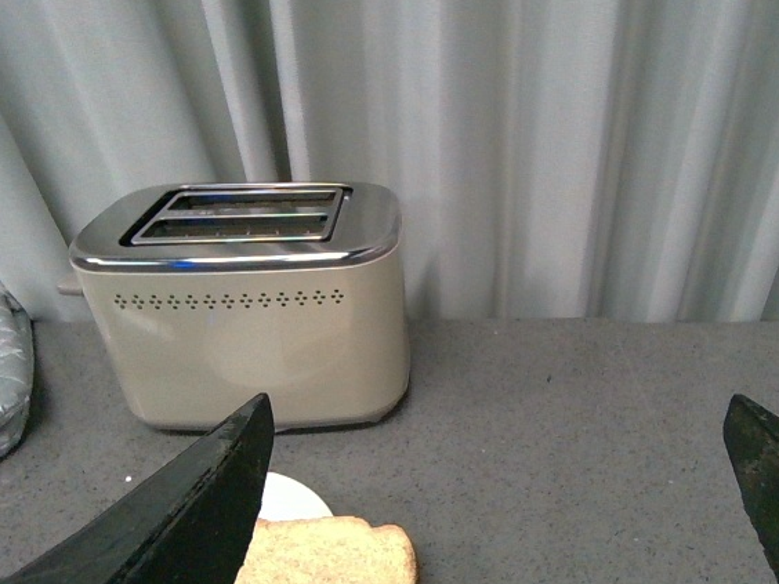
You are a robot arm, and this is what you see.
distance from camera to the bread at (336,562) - 35.0 centimeters
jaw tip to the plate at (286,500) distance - 36.4 centimeters
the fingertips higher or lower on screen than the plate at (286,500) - higher
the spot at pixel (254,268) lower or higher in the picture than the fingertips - higher
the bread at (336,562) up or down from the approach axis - down
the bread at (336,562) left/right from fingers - 7.6 centimeters to the left
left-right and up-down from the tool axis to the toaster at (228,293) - 16.5 centimeters to the left and 13.6 centimeters down
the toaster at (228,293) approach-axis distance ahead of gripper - 26.8 centimeters
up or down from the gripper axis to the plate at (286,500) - down
